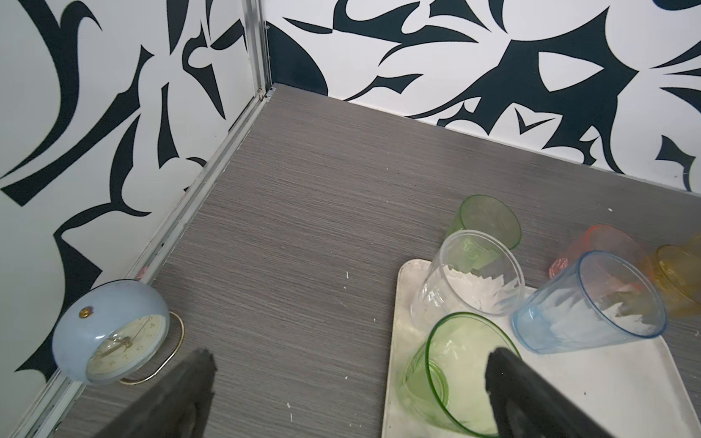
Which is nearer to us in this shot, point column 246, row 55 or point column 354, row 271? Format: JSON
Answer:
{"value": "point column 354, row 271"}
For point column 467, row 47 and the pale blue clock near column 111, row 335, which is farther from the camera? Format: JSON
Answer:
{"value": "point column 467, row 47"}
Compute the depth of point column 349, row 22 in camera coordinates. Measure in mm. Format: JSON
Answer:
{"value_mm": 507}
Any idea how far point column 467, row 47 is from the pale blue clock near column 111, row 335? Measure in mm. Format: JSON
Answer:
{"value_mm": 624}
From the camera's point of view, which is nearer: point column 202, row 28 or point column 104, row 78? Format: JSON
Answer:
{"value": "point column 104, row 78"}
